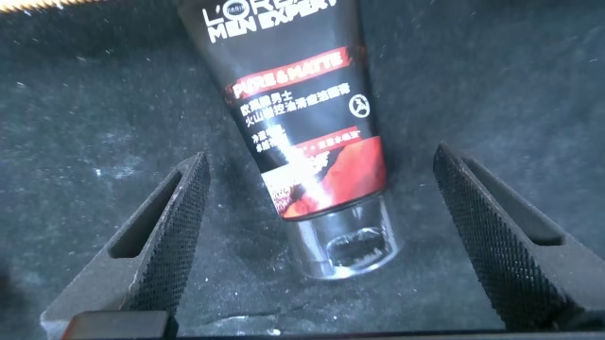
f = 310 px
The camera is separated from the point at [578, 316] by 6.1 centimetres.
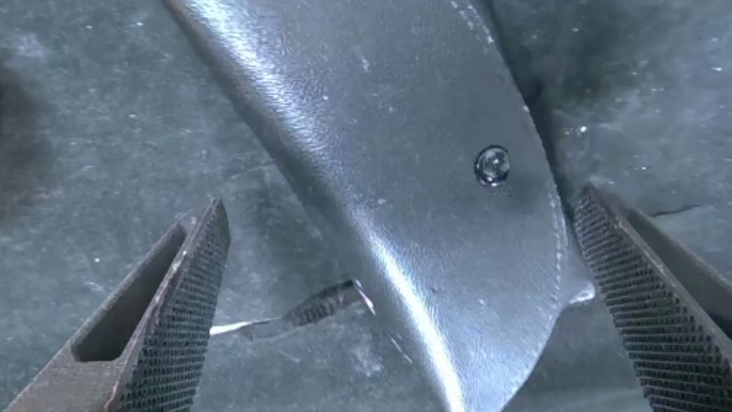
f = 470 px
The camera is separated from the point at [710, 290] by 8.6 centimetres.
